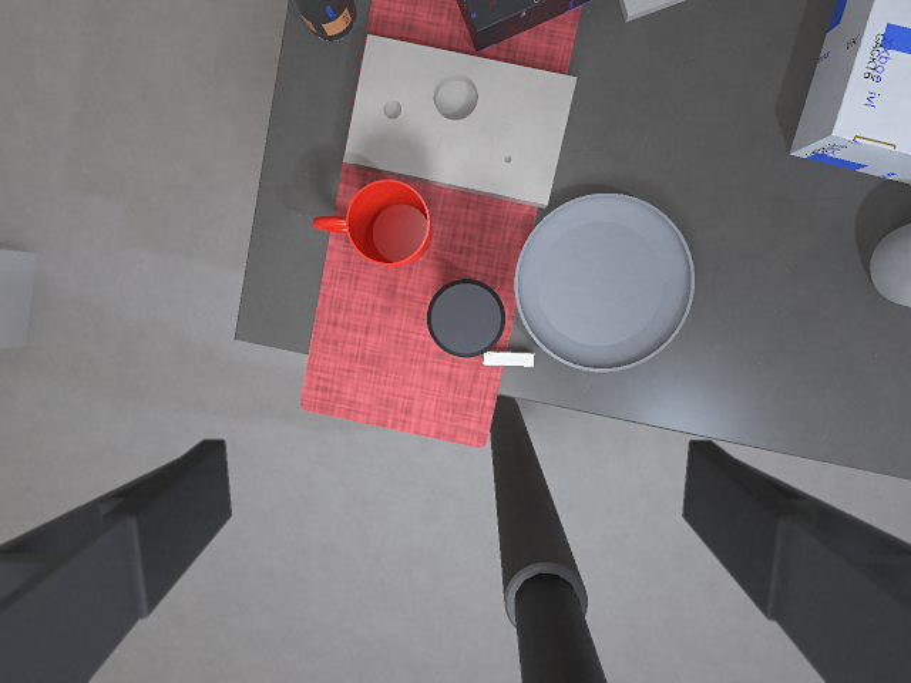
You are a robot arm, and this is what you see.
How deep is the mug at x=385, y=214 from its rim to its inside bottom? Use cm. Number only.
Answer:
8.0
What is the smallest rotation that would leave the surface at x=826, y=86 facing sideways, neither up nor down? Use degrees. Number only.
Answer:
0
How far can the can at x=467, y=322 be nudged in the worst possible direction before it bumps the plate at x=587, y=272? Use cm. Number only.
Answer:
1.7
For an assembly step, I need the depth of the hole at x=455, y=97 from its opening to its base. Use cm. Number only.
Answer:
1.6
